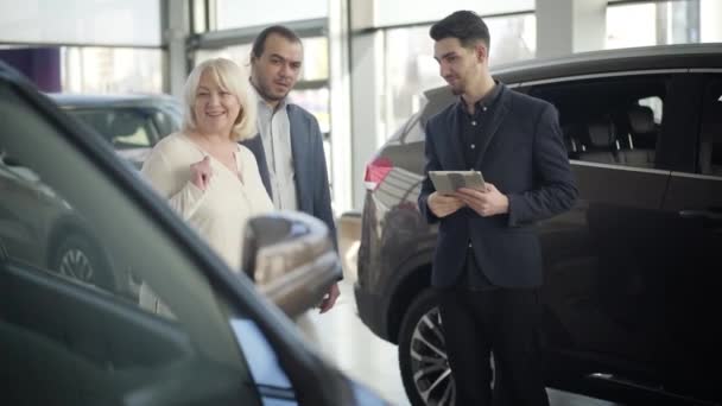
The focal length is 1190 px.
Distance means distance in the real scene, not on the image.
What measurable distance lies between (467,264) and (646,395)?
98 cm

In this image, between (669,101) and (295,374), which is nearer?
(295,374)

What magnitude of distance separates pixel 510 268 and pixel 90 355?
206 cm

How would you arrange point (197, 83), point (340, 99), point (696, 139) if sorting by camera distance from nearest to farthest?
point (197, 83)
point (696, 139)
point (340, 99)

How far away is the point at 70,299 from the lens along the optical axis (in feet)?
5.52

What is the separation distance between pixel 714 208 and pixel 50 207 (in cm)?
273

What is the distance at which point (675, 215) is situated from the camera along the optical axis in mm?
4027

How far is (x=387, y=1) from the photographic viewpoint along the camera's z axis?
10.5m

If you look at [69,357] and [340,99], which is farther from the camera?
[340,99]

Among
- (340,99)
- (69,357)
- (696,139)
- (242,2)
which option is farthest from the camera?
(242,2)

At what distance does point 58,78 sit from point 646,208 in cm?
1056

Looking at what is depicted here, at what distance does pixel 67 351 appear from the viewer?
5.34ft

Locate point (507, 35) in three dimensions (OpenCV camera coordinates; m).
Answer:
(1.15, -1.32, 9.35)

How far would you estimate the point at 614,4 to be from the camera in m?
8.11

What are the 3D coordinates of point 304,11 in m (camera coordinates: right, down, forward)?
(-0.55, -1.85, 11.54)

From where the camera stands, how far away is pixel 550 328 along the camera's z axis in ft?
14.2

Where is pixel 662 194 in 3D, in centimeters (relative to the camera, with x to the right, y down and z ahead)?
(103, -3, 409)

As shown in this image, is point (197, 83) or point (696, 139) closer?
point (197, 83)

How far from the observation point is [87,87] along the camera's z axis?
13852 mm

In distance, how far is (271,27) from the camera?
3951 mm

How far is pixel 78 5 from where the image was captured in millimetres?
13539

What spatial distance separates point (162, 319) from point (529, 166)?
2047 mm

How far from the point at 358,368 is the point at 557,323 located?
6.27 feet
